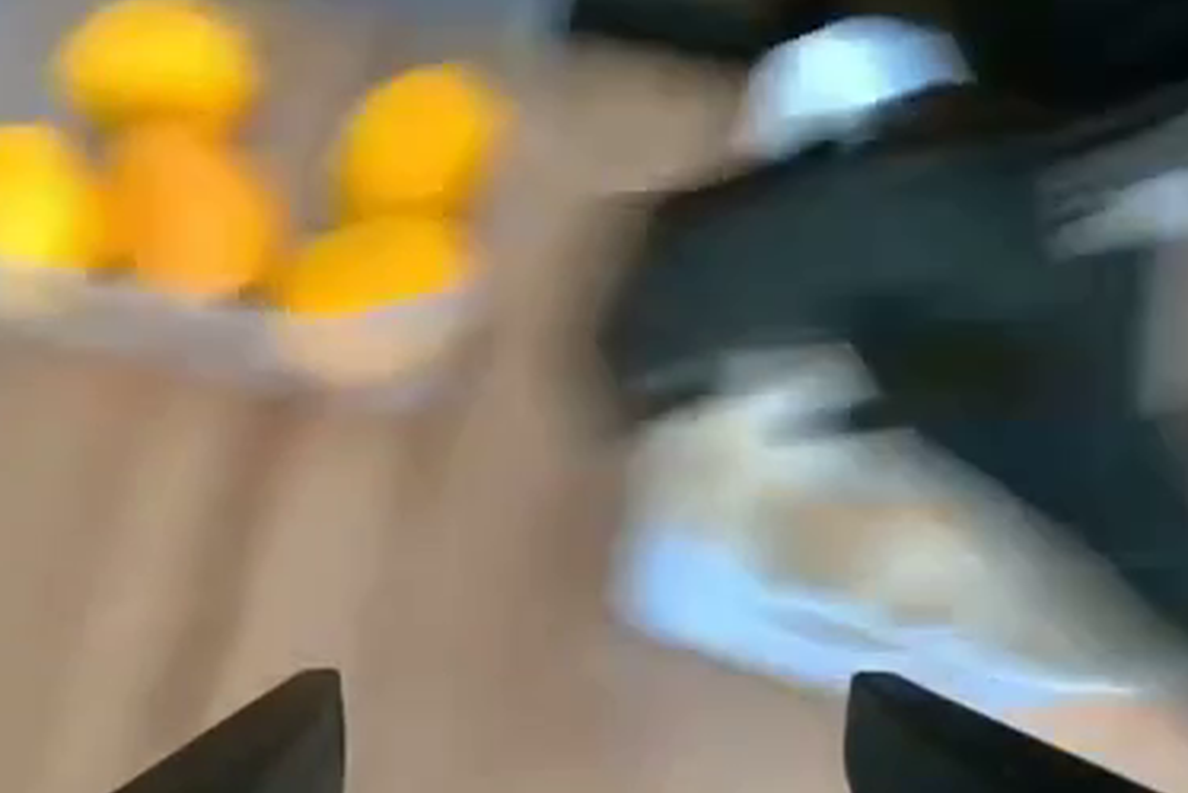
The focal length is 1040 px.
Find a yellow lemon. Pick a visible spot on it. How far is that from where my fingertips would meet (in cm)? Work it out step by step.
Where the fingertips would meet: pixel (601, 716), depth ≈ 10.9 cm
Yellow lemon: pixel (157, 58), depth ≈ 33.0 cm
Forward = object depth - fingertip depth = 33.0 - 10.9 = 22.1 cm
Right of the fingertips ≈ -12.1 cm
Down from the fingertips ≈ -17.3 cm
Distance = √(forward² + right² + down²) = √(22.1² + (-12.1)² + (-17.3)²) = 30.6 cm
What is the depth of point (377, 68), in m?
0.403
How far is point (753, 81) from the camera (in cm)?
41.6
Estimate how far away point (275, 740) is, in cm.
8.5
